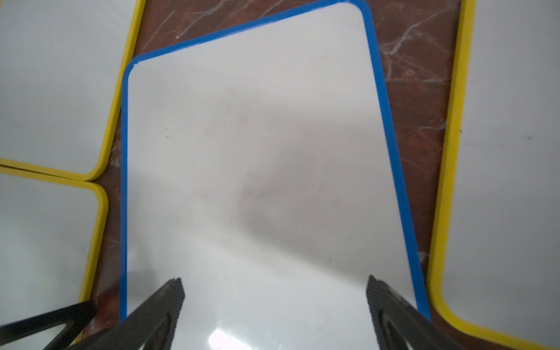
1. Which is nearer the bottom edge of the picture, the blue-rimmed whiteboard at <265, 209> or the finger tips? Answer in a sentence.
The finger tips are nearer the bottom of the picture than the blue-rimmed whiteboard at <265, 209>.
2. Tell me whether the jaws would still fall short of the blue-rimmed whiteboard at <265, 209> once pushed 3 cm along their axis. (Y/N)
Y
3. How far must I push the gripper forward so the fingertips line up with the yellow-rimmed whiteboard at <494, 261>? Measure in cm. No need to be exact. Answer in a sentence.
To be level with the yellow-rimmed whiteboard at <494, 261>, the gripper must still advance 2 cm.
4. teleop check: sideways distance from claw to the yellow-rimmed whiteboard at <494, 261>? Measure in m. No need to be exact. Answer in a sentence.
With respect to the gripper tips, the lateral displacement of the yellow-rimmed whiteboard at <494, 261> is 0.12 m to the right.
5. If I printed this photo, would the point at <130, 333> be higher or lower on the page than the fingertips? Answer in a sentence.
The point at <130, 333> is lower in the photo.
